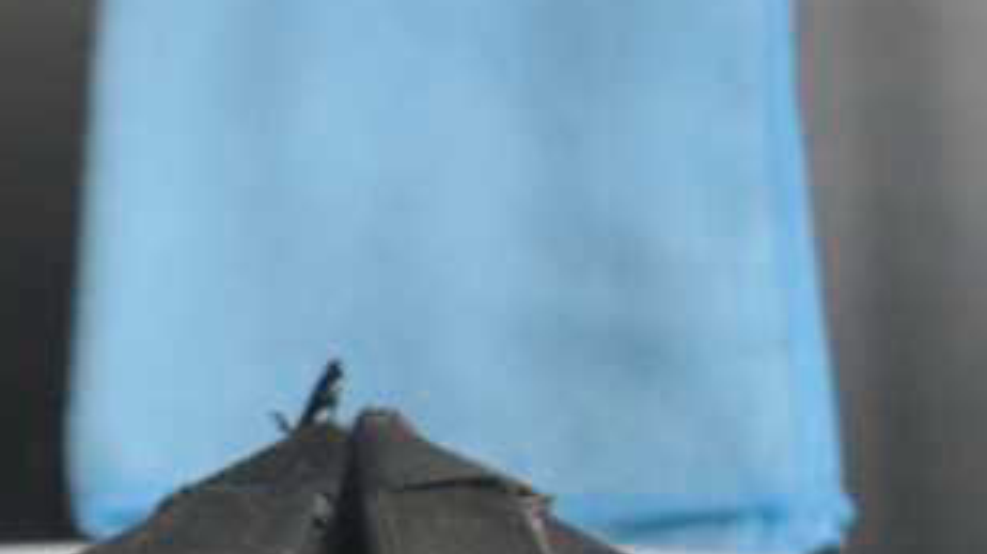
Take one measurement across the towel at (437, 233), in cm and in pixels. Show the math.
Actual size ≈ 15.7 cm
Edge pixels: (81, 233), (812, 233)
Size in the image = 812 − 81 = 731 px
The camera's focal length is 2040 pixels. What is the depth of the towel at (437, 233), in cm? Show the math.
Distance from the camera = focal length × actual size / size in the image = 2040 × 15.7 / 731 = 43.8 cm
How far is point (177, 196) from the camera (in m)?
0.440
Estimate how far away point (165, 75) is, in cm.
45.2
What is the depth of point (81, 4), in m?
0.470
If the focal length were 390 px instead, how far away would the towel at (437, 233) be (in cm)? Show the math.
Distance from the camera = focal length × actual size / size in the image = 390 × 15.7 / 731 = 8.4 cm
